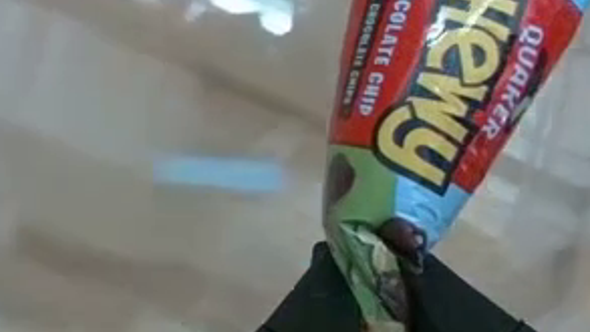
distance camera to point x=131, y=296 - 9.0in
point x=95, y=322 depth - 9.1in
point x=260, y=121 depth value - 8.1in
point x=552, y=95 distance from viewpoint - 7.7in
point x=166, y=228 z distance from camera - 8.6in
point x=260, y=121 to point x=166, y=228 dist - 1.9in
proximity winner point x=504, y=157 vs point x=506, y=23 - point x=506, y=23
